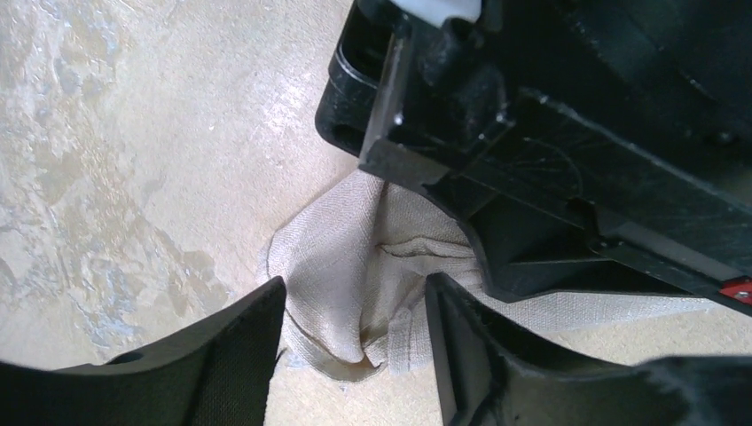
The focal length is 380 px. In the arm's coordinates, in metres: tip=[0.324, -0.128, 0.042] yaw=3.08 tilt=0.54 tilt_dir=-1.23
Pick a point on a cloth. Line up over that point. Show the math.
Cloth: pixel (356, 250)
Where the gripper would land: (363, 277)
Gap right in the picture ~ -0.003 m
Gap up in the picture ~ 0.012 m
Picture right, in the arm's axes = (cos(yaw), sin(yaw)) = (cos(3.08), sin(3.08)) = (-0.998, 0.062)
Picture up, in the arm's axes = (-sin(yaw), cos(yaw)) = (-0.062, -0.998)
Move = gap right * picture right + gap up * picture up = -0.003 * (-0.998, 0.062) + 0.012 * (-0.062, -0.998) = (0.002, -0.012) m
Target = tip + move = (0.324, -0.128) + (0.002, -0.012) = (0.326, -0.140) m
Distance to move = sqrt(0.002**2 + (-0.012)**2) = 0.012 m
Lined up already (within 0.02 m)? 0.012 < 0.02, so yes
